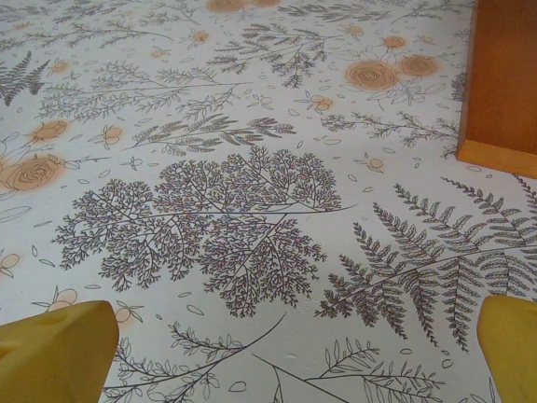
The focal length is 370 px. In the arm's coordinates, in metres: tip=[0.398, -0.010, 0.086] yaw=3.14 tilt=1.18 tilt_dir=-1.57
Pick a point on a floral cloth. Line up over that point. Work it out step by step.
Floral cloth: pixel (295, 347)
Going straight down, the gripper lands at: (300, 386)
Error right in the image ≈ -0.002 m
Error up in the image ≈ 0.016 m
Image right, in the arm's axes = (cos(yaw), sin(yaw)) = (cos(3.14), sin(3.14)) = (-1.000, 0.002)
Image up, in the arm's axes = (-sin(yaw), cos(yaw)) = (-0.002, -1.000)
Move = error right × image right + error up × image up = -0.002 × (-1.000, 0.002) + 0.016 × (-0.002, -1.000) = (0.002, -0.016) m
New position = tip + move = (0.398, -0.010) + (0.002, -0.016) = (0.400, -0.026) m
Length of the move = √(0.002² + (-0.016)²) = 0.016 m
Already lined up (within 0.02 m)? 0.016 < 0.02, so yes
